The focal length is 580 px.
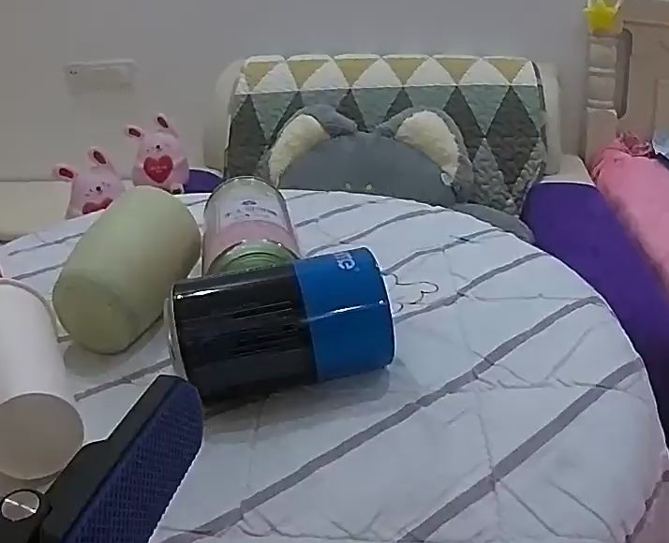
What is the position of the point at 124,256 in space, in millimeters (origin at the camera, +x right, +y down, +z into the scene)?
(-130, -7, 339)

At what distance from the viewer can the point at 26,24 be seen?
55.55 inches

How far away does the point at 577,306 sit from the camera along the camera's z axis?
0.349 meters

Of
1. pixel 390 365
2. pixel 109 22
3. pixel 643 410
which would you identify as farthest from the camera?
pixel 109 22

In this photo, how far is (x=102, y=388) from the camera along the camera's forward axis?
1.012 feet

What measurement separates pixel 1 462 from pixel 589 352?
1.015 feet

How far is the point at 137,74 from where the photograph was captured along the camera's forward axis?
1402mm

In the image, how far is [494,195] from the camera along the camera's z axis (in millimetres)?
1057

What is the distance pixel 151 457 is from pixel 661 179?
1129 mm

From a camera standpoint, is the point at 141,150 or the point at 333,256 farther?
the point at 141,150

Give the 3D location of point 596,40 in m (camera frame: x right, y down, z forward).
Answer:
(0.557, -0.501, 1.091)

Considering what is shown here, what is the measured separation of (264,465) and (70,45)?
60.18 inches

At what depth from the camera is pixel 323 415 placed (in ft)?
0.916

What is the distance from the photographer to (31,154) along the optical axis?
1592 mm

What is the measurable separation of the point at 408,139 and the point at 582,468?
86.6 centimetres

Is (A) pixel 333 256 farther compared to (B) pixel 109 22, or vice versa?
(B) pixel 109 22

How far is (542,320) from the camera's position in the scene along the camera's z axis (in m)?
0.334

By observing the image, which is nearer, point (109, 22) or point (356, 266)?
point (356, 266)

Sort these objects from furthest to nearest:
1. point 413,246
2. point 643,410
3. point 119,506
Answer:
1. point 413,246
2. point 643,410
3. point 119,506

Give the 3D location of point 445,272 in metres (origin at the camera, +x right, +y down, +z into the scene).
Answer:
(0.078, 0.001, 0.406)

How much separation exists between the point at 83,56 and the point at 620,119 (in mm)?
1393

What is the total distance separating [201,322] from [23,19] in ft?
5.264

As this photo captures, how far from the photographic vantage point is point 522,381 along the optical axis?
11.19 inches
